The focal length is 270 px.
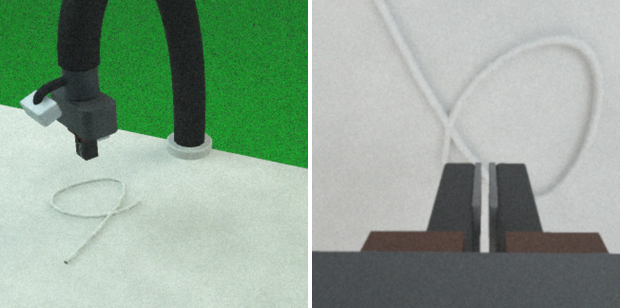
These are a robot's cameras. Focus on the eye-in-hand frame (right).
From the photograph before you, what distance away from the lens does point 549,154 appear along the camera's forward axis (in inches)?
8.60

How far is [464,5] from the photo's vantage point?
0.173 metres

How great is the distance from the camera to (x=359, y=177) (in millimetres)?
249

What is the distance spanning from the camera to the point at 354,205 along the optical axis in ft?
0.866

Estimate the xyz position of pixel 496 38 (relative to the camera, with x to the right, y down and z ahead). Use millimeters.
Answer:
(21, -81, 181)

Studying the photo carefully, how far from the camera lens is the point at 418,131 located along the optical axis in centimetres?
22.2

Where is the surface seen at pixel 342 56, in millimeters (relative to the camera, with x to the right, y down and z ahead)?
(-90, -72, 200)

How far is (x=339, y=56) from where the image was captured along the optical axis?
200mm

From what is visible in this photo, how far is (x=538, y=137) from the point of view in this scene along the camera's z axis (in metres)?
0.213

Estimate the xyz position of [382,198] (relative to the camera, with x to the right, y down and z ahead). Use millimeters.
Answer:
(-74, 38, 257)

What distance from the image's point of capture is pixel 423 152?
230 millimetres

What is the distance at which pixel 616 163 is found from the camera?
8.50 inches
